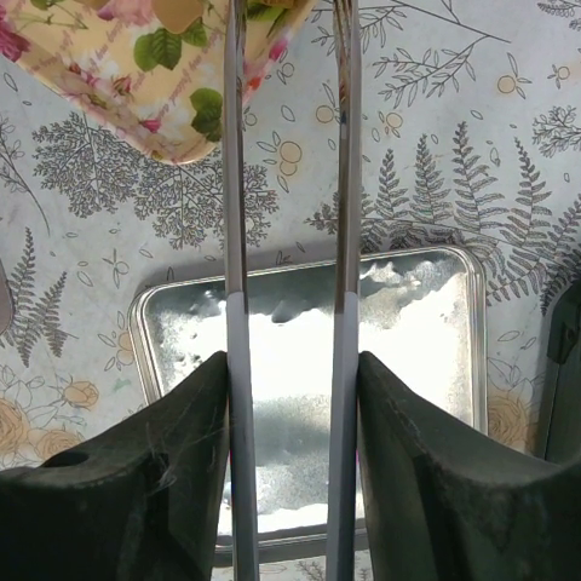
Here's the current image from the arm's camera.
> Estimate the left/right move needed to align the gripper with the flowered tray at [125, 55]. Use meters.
0.077 m to the left.
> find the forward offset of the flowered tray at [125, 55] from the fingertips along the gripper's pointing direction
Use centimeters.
15.5 cm along the approach axis.
